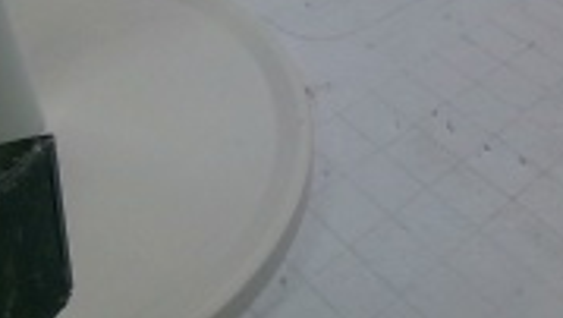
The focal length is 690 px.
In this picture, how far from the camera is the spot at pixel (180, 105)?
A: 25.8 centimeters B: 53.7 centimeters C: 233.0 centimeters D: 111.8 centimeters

A

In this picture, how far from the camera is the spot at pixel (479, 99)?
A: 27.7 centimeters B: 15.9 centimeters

A

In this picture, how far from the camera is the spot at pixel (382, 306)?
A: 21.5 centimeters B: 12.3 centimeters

A

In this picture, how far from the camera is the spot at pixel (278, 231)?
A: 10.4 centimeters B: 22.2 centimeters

B

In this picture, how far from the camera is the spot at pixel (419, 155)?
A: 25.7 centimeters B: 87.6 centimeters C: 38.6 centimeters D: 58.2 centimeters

A

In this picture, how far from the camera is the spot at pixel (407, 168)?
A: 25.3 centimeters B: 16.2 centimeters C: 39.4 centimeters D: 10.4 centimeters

A

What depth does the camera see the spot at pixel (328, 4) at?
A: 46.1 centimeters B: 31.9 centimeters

B

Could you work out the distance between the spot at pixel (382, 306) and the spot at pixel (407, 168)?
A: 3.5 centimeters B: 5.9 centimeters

B

